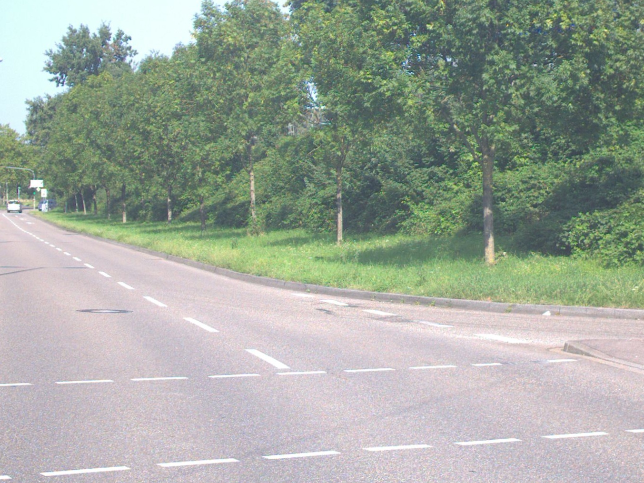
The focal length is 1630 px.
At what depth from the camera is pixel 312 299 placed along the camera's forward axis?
29.1 m

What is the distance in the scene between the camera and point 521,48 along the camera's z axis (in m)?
36.3

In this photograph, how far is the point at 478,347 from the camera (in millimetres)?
18569

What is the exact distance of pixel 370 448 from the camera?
10678 mm

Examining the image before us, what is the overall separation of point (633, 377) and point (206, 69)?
155ft

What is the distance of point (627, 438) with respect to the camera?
1122cm

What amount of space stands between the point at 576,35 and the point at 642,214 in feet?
12.7

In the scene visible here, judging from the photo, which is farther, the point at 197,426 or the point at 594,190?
the point at 594,190

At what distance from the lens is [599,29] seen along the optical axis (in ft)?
102

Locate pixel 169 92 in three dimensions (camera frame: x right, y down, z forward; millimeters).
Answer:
(-7104, -6894, 75929)

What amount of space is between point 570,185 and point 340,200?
1746cm

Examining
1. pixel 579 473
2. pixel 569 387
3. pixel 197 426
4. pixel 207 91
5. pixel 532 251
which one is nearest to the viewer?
pixel 579 473

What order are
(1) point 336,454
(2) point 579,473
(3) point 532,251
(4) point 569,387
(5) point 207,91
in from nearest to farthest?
1. (2) point 579,473
2. (1) point 336,454
3. (4) point 569,387
4. (3) point 532,251
5. (5) point 207,91

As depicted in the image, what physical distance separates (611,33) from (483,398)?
18243 millimetres

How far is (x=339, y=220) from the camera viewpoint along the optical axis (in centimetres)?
5894

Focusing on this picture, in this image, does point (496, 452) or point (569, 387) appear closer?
point (496, 452)

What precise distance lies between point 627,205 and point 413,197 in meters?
17.3

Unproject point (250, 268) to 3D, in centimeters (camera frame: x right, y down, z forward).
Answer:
(-174, 65, 3971)

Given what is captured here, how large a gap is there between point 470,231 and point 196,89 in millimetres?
20194

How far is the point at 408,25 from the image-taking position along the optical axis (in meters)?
32.0

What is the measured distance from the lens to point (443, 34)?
105 feet

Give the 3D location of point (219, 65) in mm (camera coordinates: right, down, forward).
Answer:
(-3819, -6518, 60836)
